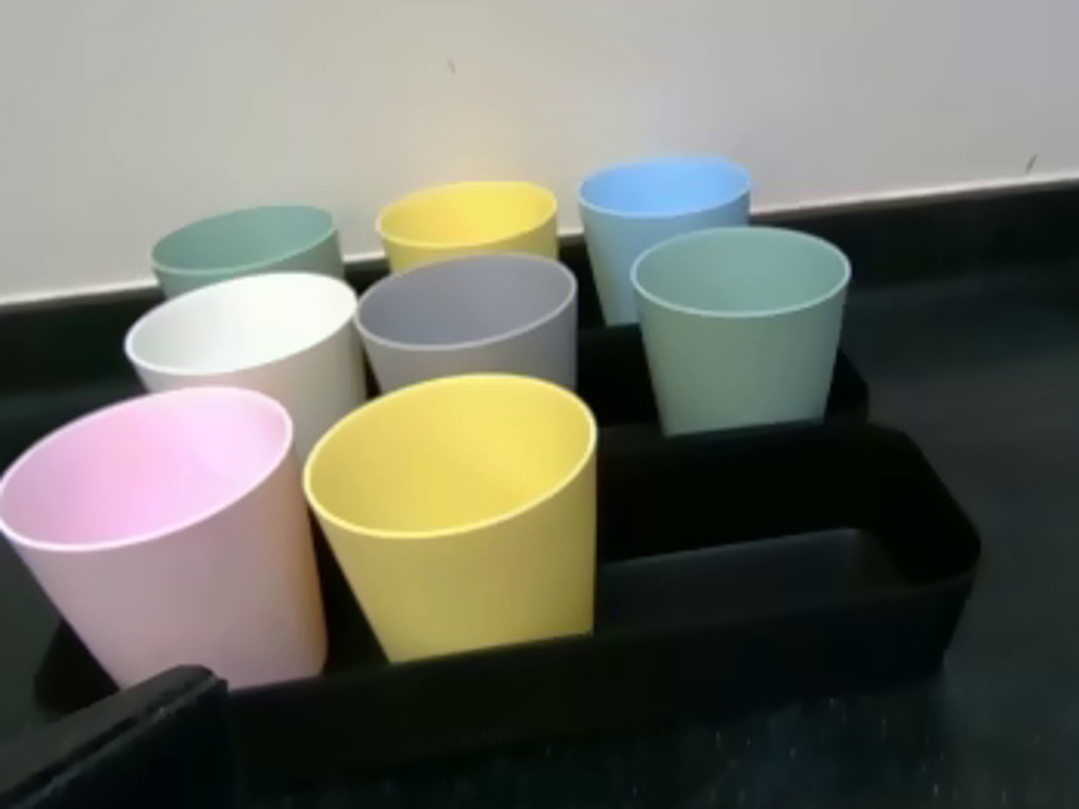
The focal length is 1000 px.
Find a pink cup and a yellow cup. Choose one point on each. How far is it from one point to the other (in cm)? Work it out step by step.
Pink cup: pixel (146, 506), depth ≈ 28.3 cm
Yellow cup: pixel (453, 466), depth ≈ 29.0 cm
Difference across the image ≈ 8.7 cm
Depth difference = 29.0 - 28.3 = 0.7 cm
Straight-line distance = √(difference across the image² + depth difference²) = √(8.7² + 0.7²) = 8.7 cm
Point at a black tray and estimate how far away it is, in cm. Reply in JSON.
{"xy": [788, 536], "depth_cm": 35.2}
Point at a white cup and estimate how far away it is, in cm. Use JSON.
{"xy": [256, 333], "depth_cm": 35.8}
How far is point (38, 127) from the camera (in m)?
0.432
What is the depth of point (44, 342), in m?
0.471
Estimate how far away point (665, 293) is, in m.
0.359
